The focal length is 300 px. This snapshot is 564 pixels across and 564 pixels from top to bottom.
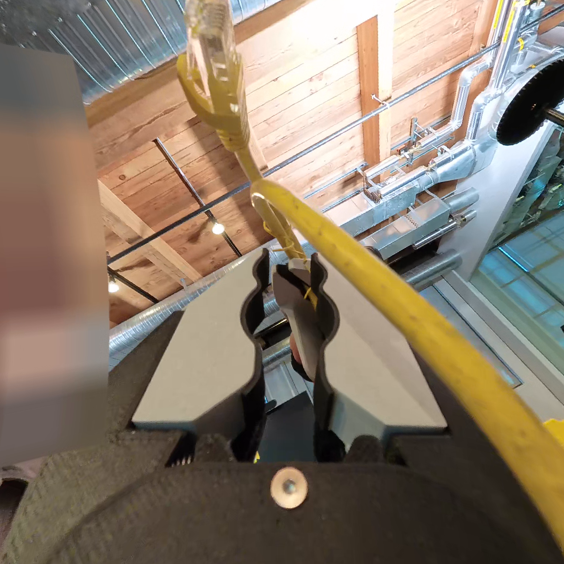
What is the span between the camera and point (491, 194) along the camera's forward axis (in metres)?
3.563

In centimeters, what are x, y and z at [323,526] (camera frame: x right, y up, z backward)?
(0.6, -3.7, -4.5)

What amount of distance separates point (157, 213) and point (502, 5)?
335.0 centimetres

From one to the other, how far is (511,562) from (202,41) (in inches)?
4.16

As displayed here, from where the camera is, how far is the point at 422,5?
7.949 feet

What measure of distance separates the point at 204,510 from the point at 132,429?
0.025 m

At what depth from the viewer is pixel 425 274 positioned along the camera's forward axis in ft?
15.920

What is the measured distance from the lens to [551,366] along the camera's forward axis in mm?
4076

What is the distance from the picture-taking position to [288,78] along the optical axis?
2.440 m

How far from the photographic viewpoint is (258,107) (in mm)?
2521

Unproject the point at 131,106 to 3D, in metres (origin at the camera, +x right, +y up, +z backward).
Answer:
(-0.833, 0.977, -1.681)

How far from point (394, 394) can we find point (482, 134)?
3838mm

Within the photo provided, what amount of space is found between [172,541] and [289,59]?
2.260 metres

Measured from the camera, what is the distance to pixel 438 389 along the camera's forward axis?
70 mm

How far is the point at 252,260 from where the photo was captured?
121mm

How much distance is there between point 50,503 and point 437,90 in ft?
13.247

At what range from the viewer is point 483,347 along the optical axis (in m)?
4.770

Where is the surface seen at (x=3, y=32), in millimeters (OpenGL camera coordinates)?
(-996, 897, -1094)
